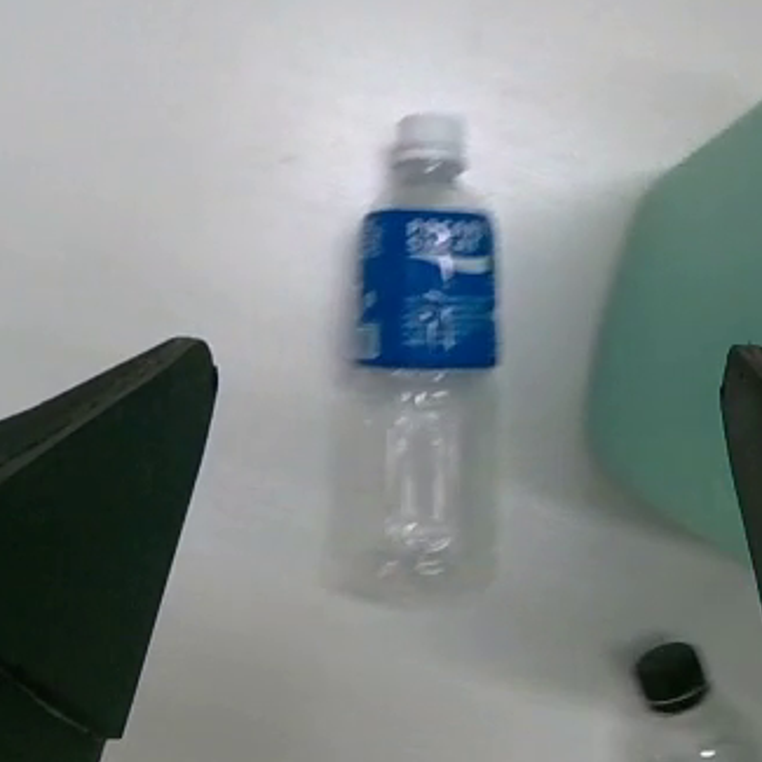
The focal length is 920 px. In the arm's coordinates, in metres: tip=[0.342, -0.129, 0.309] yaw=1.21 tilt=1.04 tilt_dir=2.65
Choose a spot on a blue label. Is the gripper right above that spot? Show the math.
Blue label: at (427, 315)
Going straight down, the gripper lands at: (347, 379)
Error right in the picture ≈ 0.029 m
Error up in the picture ≈ 0.027 m
Picture right, in the arm's axes = (cos(yaw), sin(yaw)) = (cos(1.21), sin(1.21)) = (0.353, 0.936)
Picture up, in the arm's axes = (-sin(yaw), cos(yaw)) = (-0.936, 0.353)
Move = error right × picture right + error up × picture up = 0.029 × (0.353, 0.936) + 0.027 × (-0.936, 0.353) = (-0.015, 0.037) m
Target = tip + move = (0.342, -0.129) + (-0.015, 0.037) = (0.327, -0.092) m
Length of the move = √((-0.015)² + 0.037²) = 0.040 m
Lined up (within 0.02 m)? 0.040 ≥ 0.02, so no
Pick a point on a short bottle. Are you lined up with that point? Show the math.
Short bottle: at (423, 495)
Going straight down, the gripper lands at: (347, 379)
Error right in the picture ≈ 0.038 m
Error up in the picture ≈ -0.054 m
Picture right, in the arm's axes = (cos(yaw), sin(yaw)) = (cos(1.21), sin(1.21)) = (0.353, 0.936)
Picture up, in the arm's axes = (-sin(yaw), cos(yaw)) = (-0.936, 0.353)
Move = error right × picture right + error up × picture up = 0.038 × (0.353, 0.936) + (-0.054) × (-0.936, 0.353) = (0.064, 0.017) m
Target = tip + move = (0.342, -0.129) + (0.064, 0.017) = (0.406, -0.112) m
Length of the move = √(0.064² + 0.017²) = 0.066 m
Lined up (within 0.02 m)? 0.066 ≥ 0.02, so no
